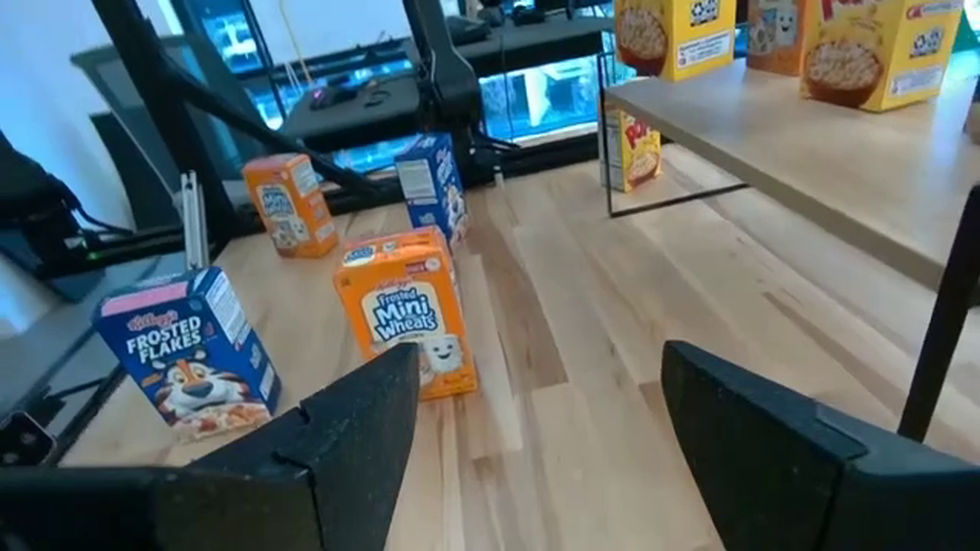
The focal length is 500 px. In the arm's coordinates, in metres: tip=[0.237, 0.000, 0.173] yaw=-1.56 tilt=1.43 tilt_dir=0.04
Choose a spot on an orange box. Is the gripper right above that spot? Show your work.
Orange box: pixel (395, 276)
Spot straight below the gripper: below the picture
Gap right in the picture ≈ -0.093 m
Gap up in the picture ≈ 0.197 m
Picture right, in the arm's axes = (cos(yaw), sin(yaw)) = (cos(-1.56), sin(-1.56)) = (0.011, -1.000)
Picture up, in the arm's axes = (-sin(yaw), cos(yaw)) = (1.000, 0.011)
Move = gap right × picture right + gap up × picture up = -0.093 × (0.011, -1.000) + 0.197 × (1.000, 0.011) = (0.196, 0.095) m
Goal = tip + move = (0.237, 0.000) + (0.196, 0.095) = (0.433, 0.095) m
Length of the move = √(0.196² + 0.095²) = 0.218 m
Lined up (within 0.02 m)? 0.218 ≥ 0.02, so no
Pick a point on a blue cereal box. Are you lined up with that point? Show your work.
Blue cereal box: pixel (172, 323)
Spot straight below the gripper: below the picture
Gap right in the picture ≈ -0.250 m
Gap up in the picture ≈ 0.189 m
Picture right, in the arm's axes = (cos(yaw), sin(yaw)) = (cos(-1.56), sin(-1.56)) = (0.011, -1.000)
Picture up, in the arm's axes = (-sin(yaw), cos(yaw)) = (1.000, 0.011)
Move = gap right × picture right + gap up × picture up = -0.250 × (0.011, -1.000) + 0.189 × (1.000, 0.011) = (0.186, 0.252) m
Goal = tip + move = (0.237, 0.000) + (0.186, 0.252) = (0.423, 0.252) m
Length of the move = √(0.186² + 0.252²) = 0.313 m
Lined up (within 0.02 m)? 0.313 ≥ 0.02, so no
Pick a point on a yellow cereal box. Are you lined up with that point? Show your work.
Yellow cereal box: pixel (879, 40)
Spot straight below the gripper: below the picture
Gap right in the picture ≈ 0.225 m
Gap up in the picture ≈ 0.247 m
Picture right, in the arm's axes = (cos(yaw), sin(yaw)) = (cos(-1.56), sin(-1.56)) = (0.011, -1.000)
Picture up, in the arm's axes = (-sin(yaw), cos(yaw)) = (1.000, 0.011)
Move = gap right × picture right + gap up × picture up = 0.225 × (0.011, -1.000) + 0.247 × (1.000, 0.011) = (0.249, -0.222) m
Goal = tip + move = (0.237, 0.000) + (0.249, -0.222) = (0.486, -0.222) m
Length of the move = √(0.249² + (-0.222)²) = 0.334 m
Lined up (within 0.02 m)? 0.334 ≥ 0.02, so no
